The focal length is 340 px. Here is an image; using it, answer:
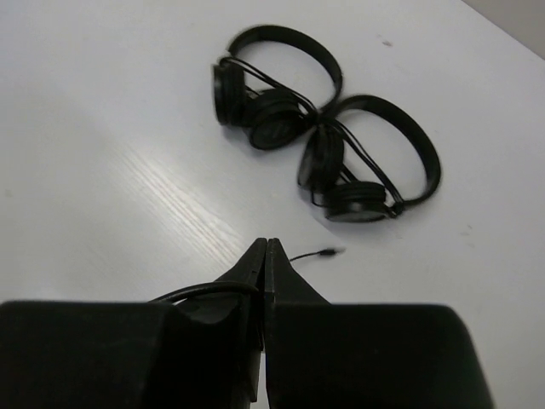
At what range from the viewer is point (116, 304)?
33 millimetres

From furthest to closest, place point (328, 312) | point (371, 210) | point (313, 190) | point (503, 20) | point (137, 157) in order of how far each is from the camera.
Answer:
point (503, 20)
point (137, 157)
point (313, 190)
point (371, 210)
point (328, 312)

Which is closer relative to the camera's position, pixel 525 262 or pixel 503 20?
pixel 525 262

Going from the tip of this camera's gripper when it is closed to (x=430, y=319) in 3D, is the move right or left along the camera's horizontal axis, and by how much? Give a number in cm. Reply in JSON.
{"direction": "right", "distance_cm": 2.1}

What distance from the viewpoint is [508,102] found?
1.464 feet

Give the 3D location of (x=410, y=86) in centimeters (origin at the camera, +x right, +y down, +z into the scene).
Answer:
(17.3, -15.3, 44.0)

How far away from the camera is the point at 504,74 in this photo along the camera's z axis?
45.8cm

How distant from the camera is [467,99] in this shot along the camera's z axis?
0.442m

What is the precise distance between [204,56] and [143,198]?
0.198 metres

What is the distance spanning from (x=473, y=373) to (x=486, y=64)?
0.549 m

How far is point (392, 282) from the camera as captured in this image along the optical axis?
14.54 inches

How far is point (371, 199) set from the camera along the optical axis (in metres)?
0.328

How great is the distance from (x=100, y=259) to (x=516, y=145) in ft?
1.710

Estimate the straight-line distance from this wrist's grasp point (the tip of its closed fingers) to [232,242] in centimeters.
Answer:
22.4

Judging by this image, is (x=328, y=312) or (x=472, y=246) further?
(x=472, y=246)

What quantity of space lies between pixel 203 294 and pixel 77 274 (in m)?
0.329

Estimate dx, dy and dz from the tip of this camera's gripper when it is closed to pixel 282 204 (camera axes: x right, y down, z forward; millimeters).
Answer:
(8, -17, 234)

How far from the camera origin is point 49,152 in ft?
1.236

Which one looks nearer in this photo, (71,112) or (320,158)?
(320,158)

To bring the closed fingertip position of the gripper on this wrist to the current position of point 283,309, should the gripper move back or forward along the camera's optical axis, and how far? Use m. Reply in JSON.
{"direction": "back", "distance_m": 0.116}

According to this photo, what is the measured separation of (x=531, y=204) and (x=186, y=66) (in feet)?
1.525

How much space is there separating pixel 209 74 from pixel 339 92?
163 millimetres

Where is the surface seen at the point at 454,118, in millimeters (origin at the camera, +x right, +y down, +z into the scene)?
(227, -108, 432)

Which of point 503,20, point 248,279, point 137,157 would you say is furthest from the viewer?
point 503,20

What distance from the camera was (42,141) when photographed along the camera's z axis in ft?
1.245

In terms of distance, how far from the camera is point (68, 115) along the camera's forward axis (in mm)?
390

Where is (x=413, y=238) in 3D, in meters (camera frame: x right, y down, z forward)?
(0.154, 0.042, 0.385)
